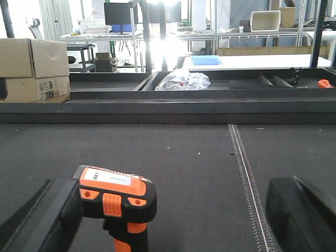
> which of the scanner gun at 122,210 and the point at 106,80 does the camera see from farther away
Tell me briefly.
The point at 106,80 sits farther back.
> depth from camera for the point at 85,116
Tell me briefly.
Depth: 99.8 cm.
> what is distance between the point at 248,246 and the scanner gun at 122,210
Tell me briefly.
Best guess: 24.8 cm.
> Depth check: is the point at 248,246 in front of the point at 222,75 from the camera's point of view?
yes
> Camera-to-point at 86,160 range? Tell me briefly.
It's roughly 76.0 cm from the lens.
